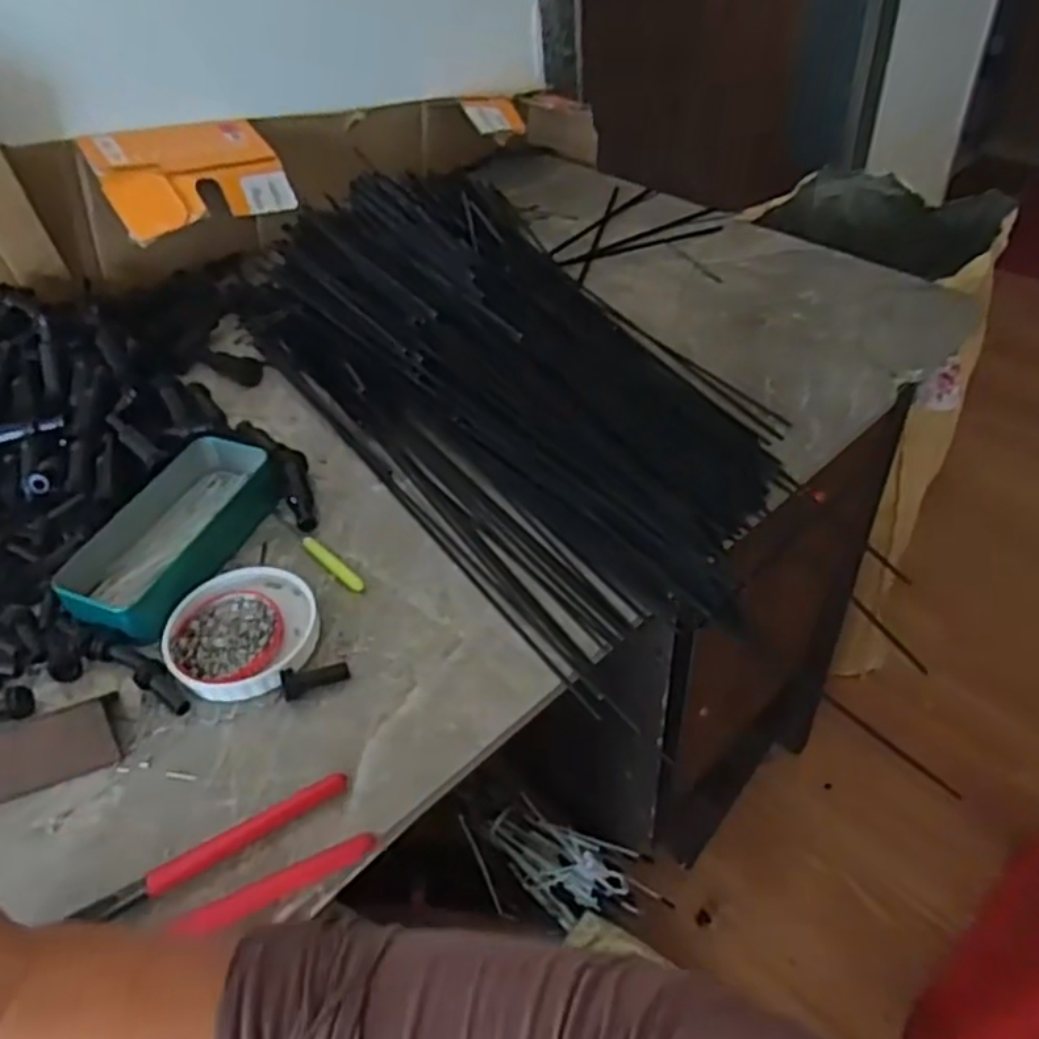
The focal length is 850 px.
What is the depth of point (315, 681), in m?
0.474
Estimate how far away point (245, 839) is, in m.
0.414
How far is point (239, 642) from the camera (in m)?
0.511
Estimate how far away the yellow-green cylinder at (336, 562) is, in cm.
54.9
